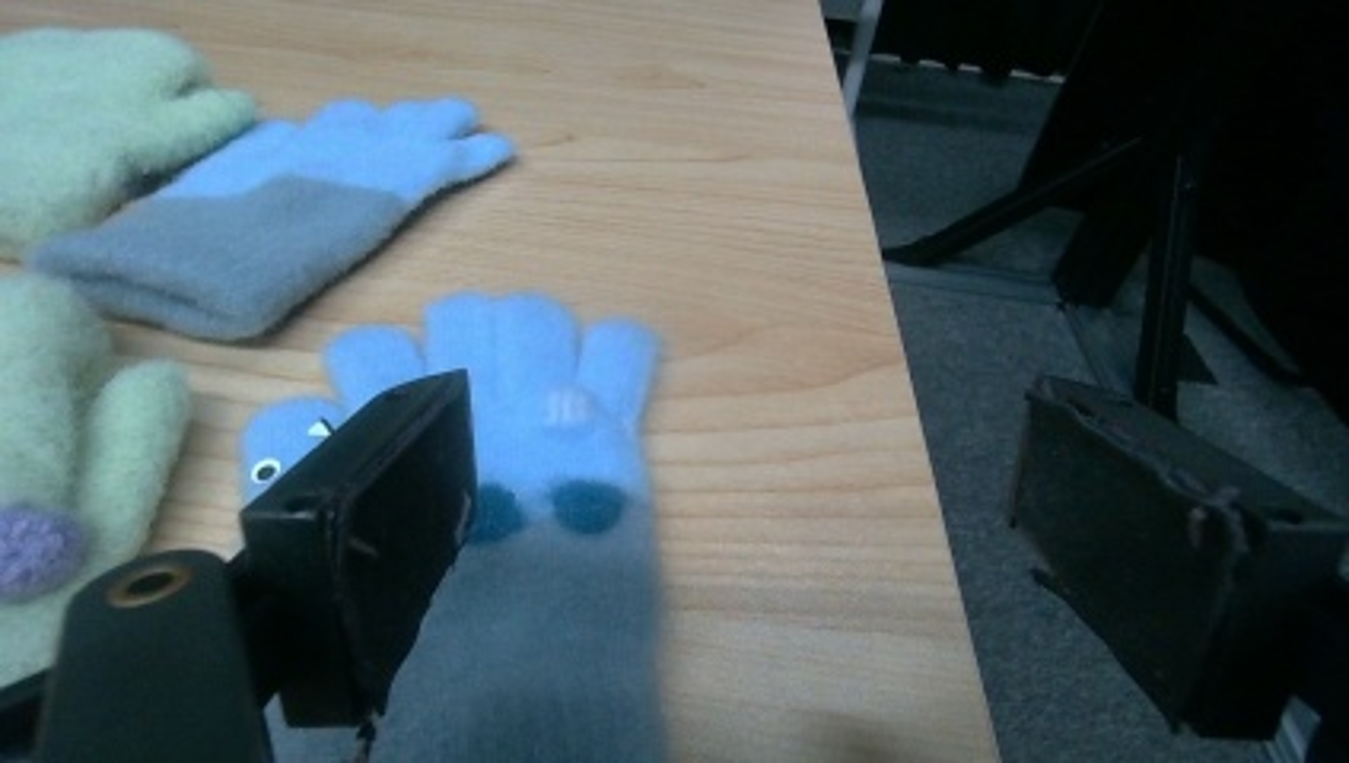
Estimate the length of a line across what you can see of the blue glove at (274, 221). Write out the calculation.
True size ≈ 12.6 cm
Edges: (112, 311), (476, 109)
Apparent size = √((476 - 112)² + (311 - 109)²) = 416 px
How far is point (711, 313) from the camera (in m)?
0.190
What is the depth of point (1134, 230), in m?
1.095
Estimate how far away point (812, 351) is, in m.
0.184
